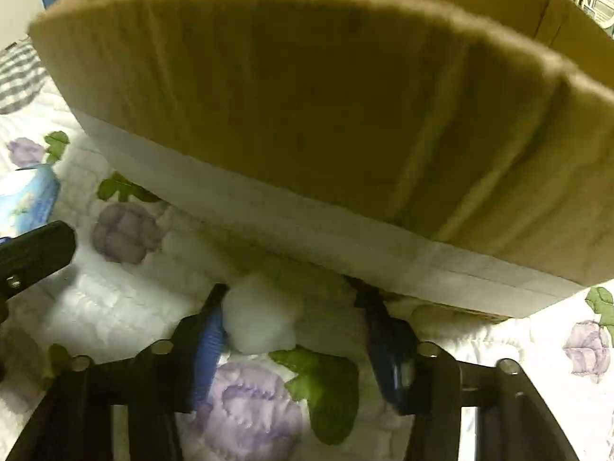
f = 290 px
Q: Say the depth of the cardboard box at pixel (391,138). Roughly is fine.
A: 4 cm
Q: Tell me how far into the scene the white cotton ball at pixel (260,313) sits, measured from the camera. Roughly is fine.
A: 10 cm
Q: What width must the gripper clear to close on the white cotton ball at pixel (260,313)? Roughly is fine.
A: 3 cm
